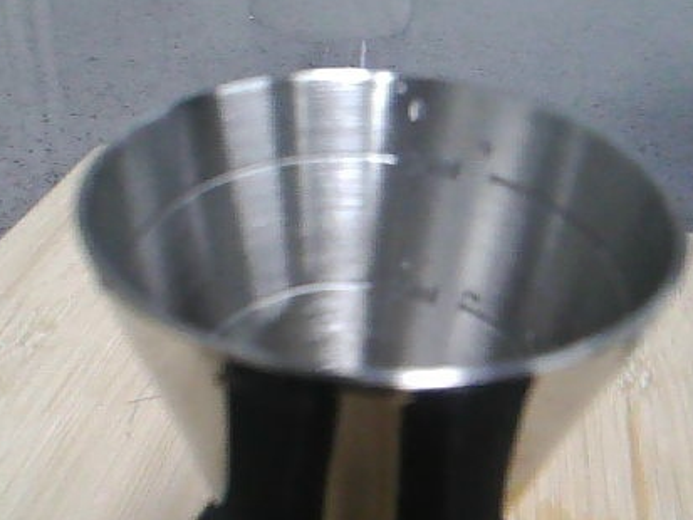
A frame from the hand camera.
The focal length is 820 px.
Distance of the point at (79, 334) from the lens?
about 22.3 cm
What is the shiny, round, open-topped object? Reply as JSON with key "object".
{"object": "metal measuring cup"}
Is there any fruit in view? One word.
No
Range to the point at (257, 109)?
about 8.2 cm
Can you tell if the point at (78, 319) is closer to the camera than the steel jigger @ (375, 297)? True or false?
false
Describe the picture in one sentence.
A shiny metal cup with measuring lines inside stands in front of two dark gripper fingers, over a light wooden board on a speckled grey surface.
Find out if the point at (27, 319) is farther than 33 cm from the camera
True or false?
false
